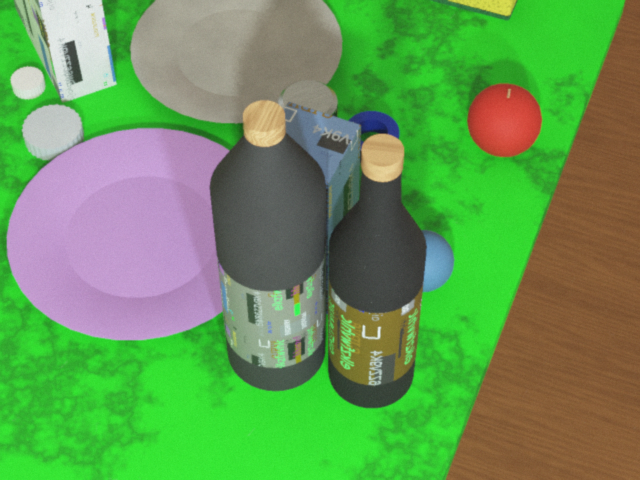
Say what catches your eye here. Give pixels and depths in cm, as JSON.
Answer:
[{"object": "plate", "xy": [121, 235], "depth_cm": 127.5}, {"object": "cap", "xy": [28, 82], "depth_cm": 138.1}]

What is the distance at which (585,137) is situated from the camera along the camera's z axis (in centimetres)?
243.2

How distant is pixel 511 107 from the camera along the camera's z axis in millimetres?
1288

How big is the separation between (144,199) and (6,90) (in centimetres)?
21.3

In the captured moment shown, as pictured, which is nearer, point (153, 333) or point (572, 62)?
point (153, 333)

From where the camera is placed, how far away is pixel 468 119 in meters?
1.316

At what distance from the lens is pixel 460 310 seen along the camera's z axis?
1229 millimetres

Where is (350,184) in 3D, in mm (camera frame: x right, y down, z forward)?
(26, -47, 1143)

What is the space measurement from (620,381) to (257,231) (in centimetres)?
127.2

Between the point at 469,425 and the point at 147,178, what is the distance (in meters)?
0.932

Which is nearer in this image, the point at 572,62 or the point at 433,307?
the point at 433,307

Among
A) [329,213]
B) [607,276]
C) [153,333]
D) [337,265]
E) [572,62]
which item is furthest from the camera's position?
[607,276]

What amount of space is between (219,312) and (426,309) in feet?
0.619

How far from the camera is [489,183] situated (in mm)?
1317

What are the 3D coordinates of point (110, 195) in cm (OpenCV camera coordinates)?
(-20.3, -4.3, 130.4)

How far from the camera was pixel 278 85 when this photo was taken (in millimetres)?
1388

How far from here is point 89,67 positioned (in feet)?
4.464

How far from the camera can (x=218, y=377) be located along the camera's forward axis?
3.895 ft
